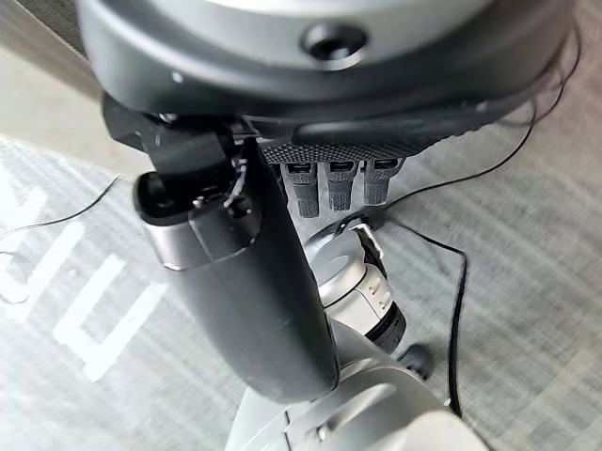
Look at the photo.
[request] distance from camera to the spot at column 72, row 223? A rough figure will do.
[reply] ~71 cm
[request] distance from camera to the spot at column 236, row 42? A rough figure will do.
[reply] ~4 cm
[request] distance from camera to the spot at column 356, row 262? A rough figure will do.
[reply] ~34 cm
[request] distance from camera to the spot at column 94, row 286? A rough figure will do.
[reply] ~71 cm
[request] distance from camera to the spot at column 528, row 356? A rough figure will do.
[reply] ~63 cm
